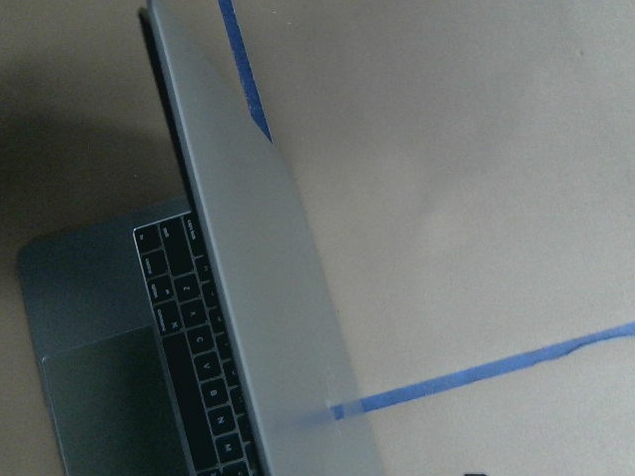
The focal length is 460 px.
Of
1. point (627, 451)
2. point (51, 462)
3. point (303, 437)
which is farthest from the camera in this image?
point (51, 462)

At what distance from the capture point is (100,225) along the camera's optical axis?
349 millimetres

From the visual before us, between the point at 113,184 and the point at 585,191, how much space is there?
345 millimetres

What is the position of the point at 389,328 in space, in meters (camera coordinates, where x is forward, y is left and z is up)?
(0.326, -0.051, -0.064)

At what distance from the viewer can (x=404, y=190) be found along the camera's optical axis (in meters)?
0.336

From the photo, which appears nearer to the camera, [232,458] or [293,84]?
[232,458]

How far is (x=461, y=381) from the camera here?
0.319 m

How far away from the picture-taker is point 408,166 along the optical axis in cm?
33.8

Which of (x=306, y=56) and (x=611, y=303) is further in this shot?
(x=306, y=56)

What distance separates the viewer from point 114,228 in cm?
34.7

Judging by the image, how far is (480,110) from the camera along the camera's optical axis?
0.338 m

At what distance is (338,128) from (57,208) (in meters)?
0.223

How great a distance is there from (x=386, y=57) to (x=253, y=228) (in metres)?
0.230

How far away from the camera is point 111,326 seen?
1.111 feet

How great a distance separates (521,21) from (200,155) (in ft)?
1.013

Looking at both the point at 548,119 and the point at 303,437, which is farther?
the point at 548,119

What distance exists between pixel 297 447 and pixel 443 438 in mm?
210

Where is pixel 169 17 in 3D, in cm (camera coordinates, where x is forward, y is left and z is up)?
(14.7, 4.7, 7.0)

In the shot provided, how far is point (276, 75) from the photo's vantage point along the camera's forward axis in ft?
1.158

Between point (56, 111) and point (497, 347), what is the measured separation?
0.375 m

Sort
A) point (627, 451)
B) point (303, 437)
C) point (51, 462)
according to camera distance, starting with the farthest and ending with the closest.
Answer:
1. point (51, 462)
2. point (627, 451)
3. point (303, 437)

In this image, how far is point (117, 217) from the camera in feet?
1.146

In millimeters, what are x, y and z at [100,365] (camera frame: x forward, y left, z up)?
(336, 158, -93)
